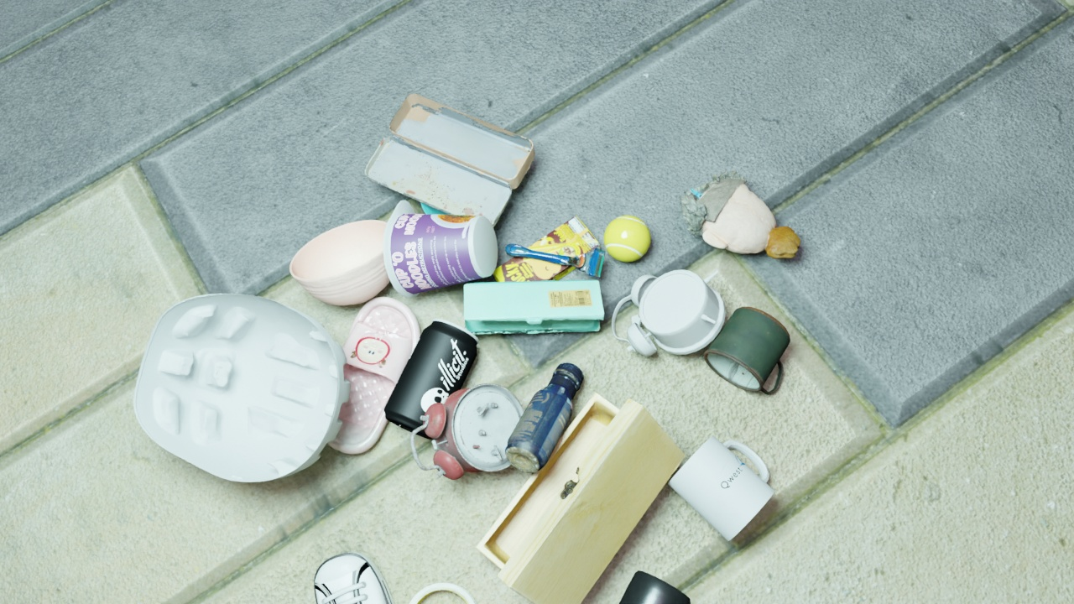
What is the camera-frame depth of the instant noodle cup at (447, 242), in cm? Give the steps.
Opposite edges: (383, 248), (498, 248)
Real size across the line of sight ≈ 15.7 cm
Apparent size = 498 - 383 = 115 px
Focal length ≈ 770 px
Depth = focal length * real size / apparent size = 770 * 15.7 / 115 = 105.1 cm
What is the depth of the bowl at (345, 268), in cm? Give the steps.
Opposite edges: (289, 269), (386, 269)
Real size across the line of sight ≈ 13.6 cm
Apparent size = 386 - 289 = 97 px
Depth = focal length * real size / apparent size = 770 * 13.6 / 97 = 108.0 cm
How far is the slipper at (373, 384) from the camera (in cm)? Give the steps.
Opposite edges: (396, 299), (339, 451)
Real size across the line of sight ≈ 22.1 cm
Apparent size = sqrt((396 - 339)^2 + (451 - 299)^2) = 162 px
Depth = focal length * real size / apparent size = 770 * 22.1 / 162 = 105.0 cm
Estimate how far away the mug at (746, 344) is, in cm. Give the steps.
Opposite edges: (709, 345), (778, 389)
Real size across the line of sight ≈ 10.7 cm
Apparent size = sqrt((778 - 709)^2 + (389 - 345)^2) = 82 px
Depth = focal length * real size / apparent size = 770 * 10.7 / 82 = 100.5 cm
